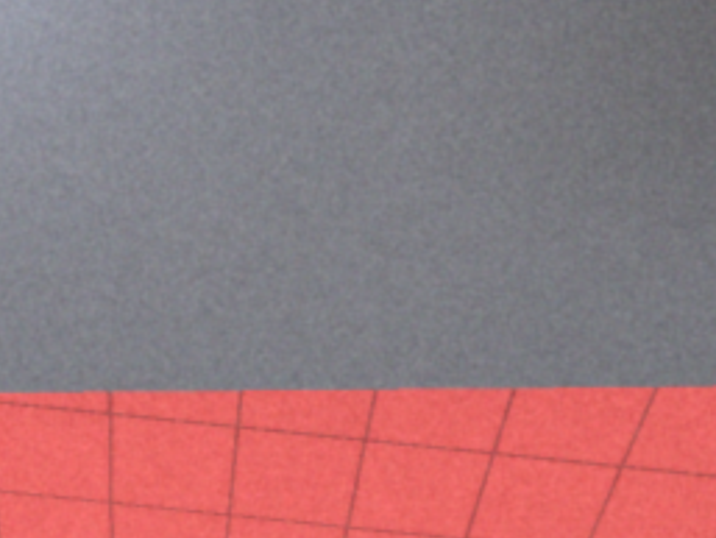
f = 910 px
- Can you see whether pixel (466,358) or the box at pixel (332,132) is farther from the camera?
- pixel (466,358)
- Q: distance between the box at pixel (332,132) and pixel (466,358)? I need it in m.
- 0.068 m
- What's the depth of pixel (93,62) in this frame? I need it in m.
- 0.182 m
